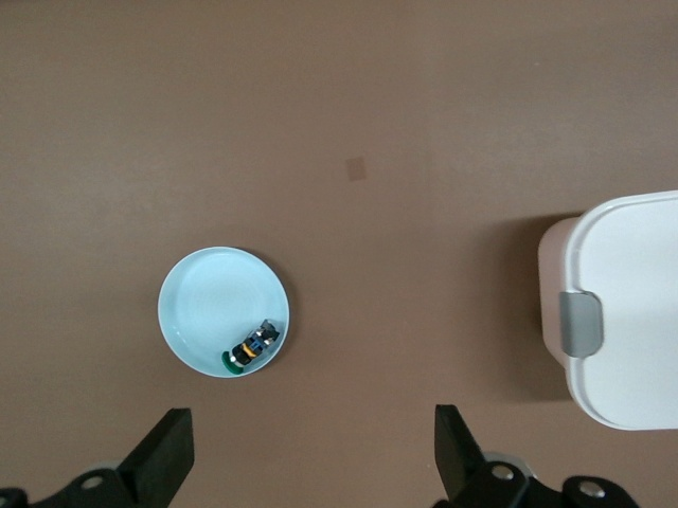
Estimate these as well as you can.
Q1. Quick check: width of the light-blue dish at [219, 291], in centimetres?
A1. 18.4cm

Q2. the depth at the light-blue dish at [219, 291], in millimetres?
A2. 577mm

